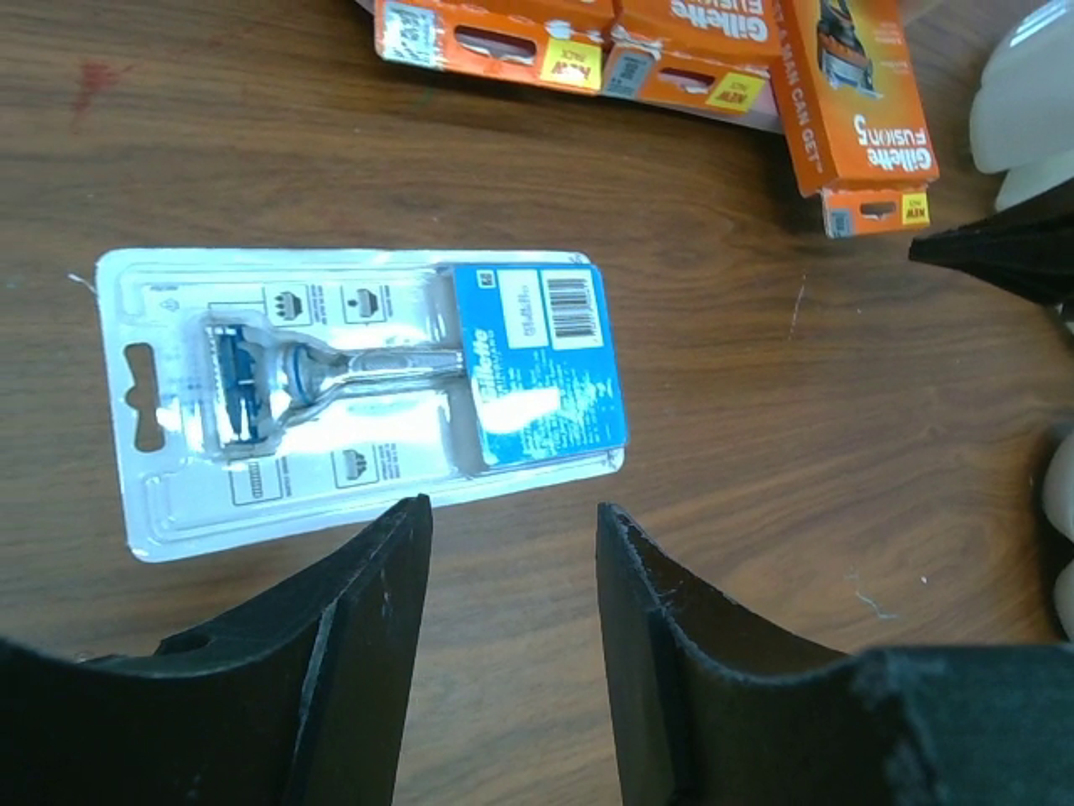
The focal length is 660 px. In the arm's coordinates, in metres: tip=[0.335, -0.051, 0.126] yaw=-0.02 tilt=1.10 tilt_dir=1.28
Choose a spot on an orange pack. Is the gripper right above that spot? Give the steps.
Orange pack: pixel (542, 42)
Spot straight below the gripper: (380, 522)
Offset right in the picture ≈ 0.044 m
Offset up in the picture ≈ 0.193 m
Picture right, in the arm's axes = (cos(yaw), sin(yaw)) = (cos(-0.02), sin(-0.02)) = (1.000, -0.020)
Picture up, in the arm's axes = (-sin(yaw), cos(yaw)) = (0.020, 1.000)
Move = offset right × picture right + offset up × picture up = 0.044 × (1.000, -0.020) + 0.193 × (0.020, 1.000) = (0.048, 0.192) m
Target = tip + move = (0.335, -0.051) + (0.048, 0.192) = (0.383, 0.141) m
Length of the move = √(0.048² + 0.192²) = 0.198 m
Lined up (within 0.02 m)? 0.198 ≥ 0.02, so no
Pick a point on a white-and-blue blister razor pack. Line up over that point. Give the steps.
White-and-blue blister razor pack: pixel (296, 390)
Spot straight below the gripper: (380, 522)
Offset right in the picture ≈ -0.036 m
Offset up in the picture ≈ 0.044 m
Picture right, in the arm's axes = (cos(yaw), sin(yaw)) = (cos(-0.02), sin(-0.02)) = (1.000, -0.020)
Picture up, in the arm's axes = (-sin(yaw), cos(yaw)) = (0.020, 1.000)
Move = offset right × picture right + offset up × picture up = -0.036 × (1.000, -0.020) + 0.044 × (0.020, 1.000) = (-0.035, 0.045) m
Target = tip + move = (0.335, -0.051) + (-0.035, 0.045) = (0.300, -0.006) m
Length of the move = √((-0.035)² + 0.045²) = 0.057 m
Lined up already (within 0.02 m)? 0.057 ≥ 0.02, so no
